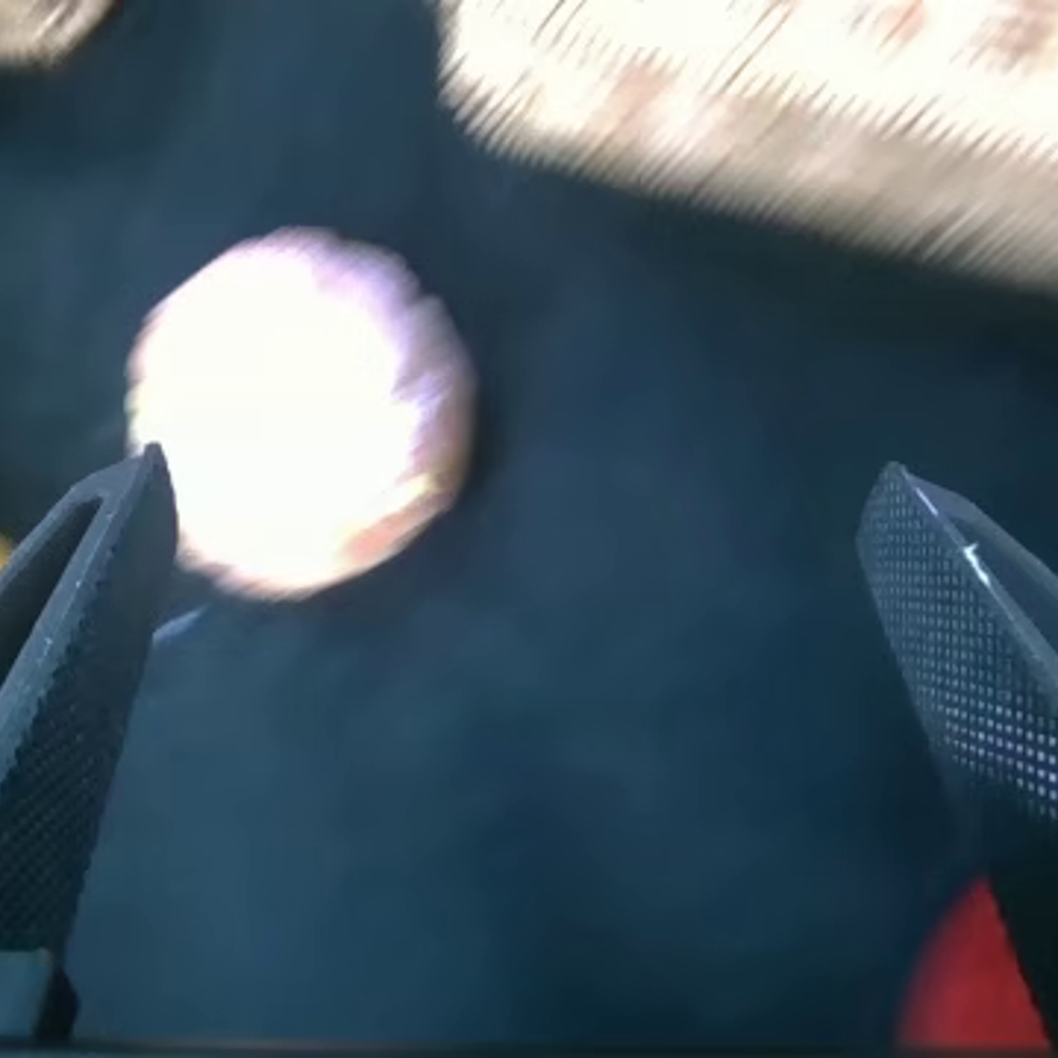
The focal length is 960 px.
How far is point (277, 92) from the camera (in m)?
0.24
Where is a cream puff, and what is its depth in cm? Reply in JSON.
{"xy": [301, 409], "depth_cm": 19.4}
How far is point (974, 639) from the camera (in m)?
0.10
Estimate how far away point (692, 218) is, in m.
0.23
